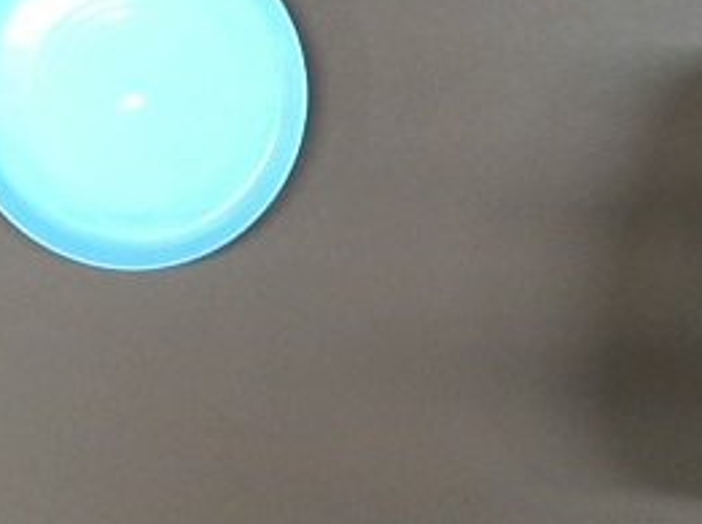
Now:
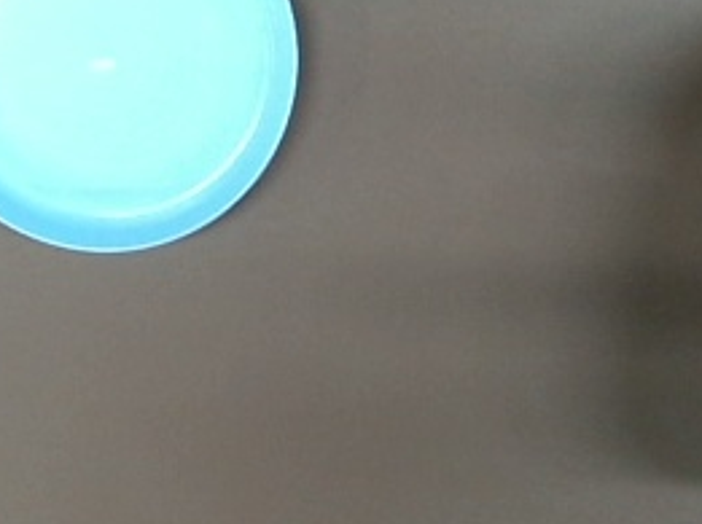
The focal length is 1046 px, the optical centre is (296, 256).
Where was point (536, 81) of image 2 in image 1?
[521, 120]
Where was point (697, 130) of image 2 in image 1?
[667, 164]
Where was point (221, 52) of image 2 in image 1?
[239, 91]
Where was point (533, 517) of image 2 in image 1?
out of view
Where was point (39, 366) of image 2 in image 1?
[66, 378]
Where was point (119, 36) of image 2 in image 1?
[148, 76]
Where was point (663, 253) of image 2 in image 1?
[638, 277]
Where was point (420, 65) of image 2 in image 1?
[417, 105]
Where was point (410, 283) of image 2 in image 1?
[408, 303]
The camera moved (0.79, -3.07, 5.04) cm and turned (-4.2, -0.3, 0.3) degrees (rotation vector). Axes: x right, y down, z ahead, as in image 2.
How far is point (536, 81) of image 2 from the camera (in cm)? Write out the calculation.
Match in image 1: (521, 120)
Lens distortion: small
Corrected for the turn = (521, 120) rotated by (4.2, 0.3, -0.3) degrees = (529, 40)
Disparity in y = 40 − 81 = -41 px
Pixels from centre = 40 − 256 = -216 px
Depth = (focal length × move down − pixels from centre × move ahead) / disparity = (1046 × (-3.07) − (-216) × 5.04) / (-41) = (-3211.22 − (-1088.64)) / (-41) = -2122.58 / (-41) = 51.8 cm
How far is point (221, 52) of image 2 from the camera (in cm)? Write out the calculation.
Match in image 1: (239, 91)
Lens distortion: small
Corrected for the turn = (239, 91) rotated by (4.2, 0.3, -0.3) degrees = (243, 12)
Disparity in y = 12 − 52 = -40 px
Pixels from centre = 12 − 256 = -244 px
Depth = (focal length × move down − pixels from centre × move ahead) / disparity = (1046 × (-3.07) − (-244) × 5.04) / (-40) = (-3211.22 − (-1229.76)) / (-40) = -1981.46 / (-40) = 49.5 cm
